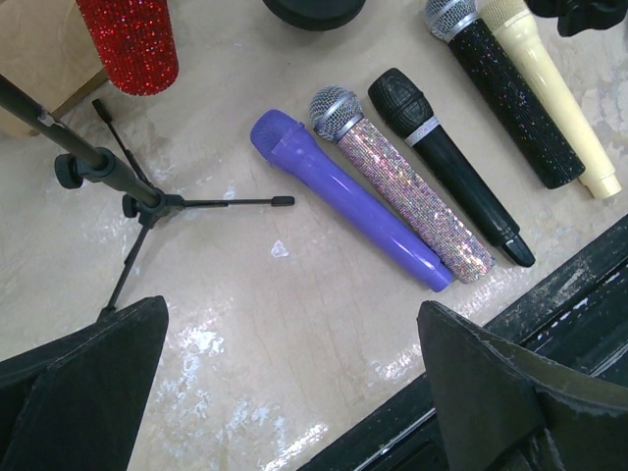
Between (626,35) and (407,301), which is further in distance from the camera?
(626,35)

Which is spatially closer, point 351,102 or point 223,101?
point 351,102

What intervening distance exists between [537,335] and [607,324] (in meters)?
0.08

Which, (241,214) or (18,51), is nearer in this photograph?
(18,51)

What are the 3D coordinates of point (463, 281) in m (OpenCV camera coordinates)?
(0.143, 0.044, 0.405)

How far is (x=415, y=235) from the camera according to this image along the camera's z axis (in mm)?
408

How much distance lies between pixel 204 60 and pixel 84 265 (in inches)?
9.15

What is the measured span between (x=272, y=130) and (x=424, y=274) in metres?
0.19

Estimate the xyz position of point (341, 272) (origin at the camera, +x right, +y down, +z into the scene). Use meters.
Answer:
(0.027, 0.036, 0.416)

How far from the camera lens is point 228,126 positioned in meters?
0.42

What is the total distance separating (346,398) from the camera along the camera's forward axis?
0.41 m

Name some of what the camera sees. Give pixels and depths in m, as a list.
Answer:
- tripod stand (101, 166): 0.251 m

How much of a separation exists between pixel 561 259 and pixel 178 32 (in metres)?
0.46

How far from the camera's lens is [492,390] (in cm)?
8.9

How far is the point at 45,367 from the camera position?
0.273 feet

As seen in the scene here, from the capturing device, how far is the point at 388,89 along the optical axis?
39.9 centimetres

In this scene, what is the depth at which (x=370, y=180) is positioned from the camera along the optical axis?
1.321 feet

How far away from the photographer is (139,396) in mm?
124
